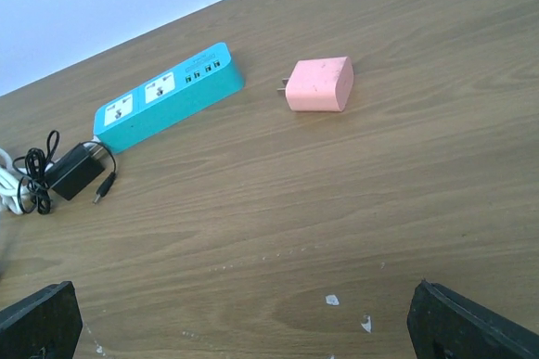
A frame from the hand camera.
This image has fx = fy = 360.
Operator: Could you work out how far sideways the hand needs to shift to line up with the black adapter located at 71,173?
Robot: 16.9 centimeters left, approximately.
Operator: What distance is the black adapter located at 71,173 from the camera at?
Robot: 35.5 centimeters from the camera.
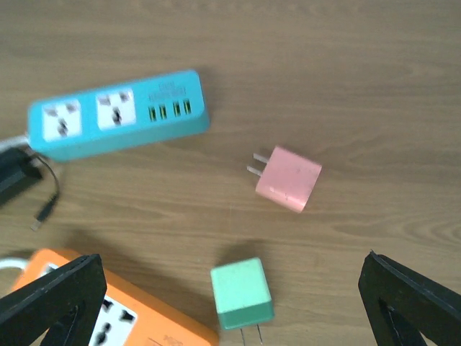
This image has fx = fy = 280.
Operator: Could you work out how far sideways the hand needs to shift to line up with the teal power strip located at 119,117?
Robot: 10.0 centimeters left, approximately.
Operator: What distance is the plug located at 240,288 from the camera at?
Robot: 20.8 centimeters from the camera.
